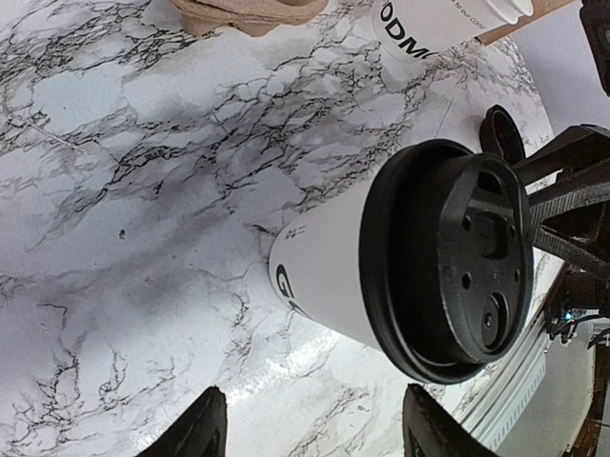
what is distance of the surface at (160, 147) to the camera
[1] 0.162 meters [2] 0.252 meters [3] 0.390 meters

[1] 0.162 meters

What's the distance from my viewpoint to the surface at (416, 109)?
[1] 0.138 meters [2] 0.264 meters

[2] 0.264 meters

which one is more distant the surface at (278, 113) or the surface at (63, 373)
[1] the surface at (63, 373) [2] the surface at (278, 113)

[2] the surface at (278, 113)

If you stretched a string from the surface at (416, 109) straight to the surface at (278, 113), how long would it be?
[1] 0.137 meters [2] 0.068 meters

[1] 0.137 meters

Need the farther of the surface at (154, 66) and the surface at (80, 97) from the camera.
[1] the surface at (154, 66) [2] the surface at (80, 97)

[1] the surface at (154, 66)

Estimate the camera's range to the surface at (106, 148).
[1] 0.148 meters [2] 0.084 meters

[1] 0.148 meters

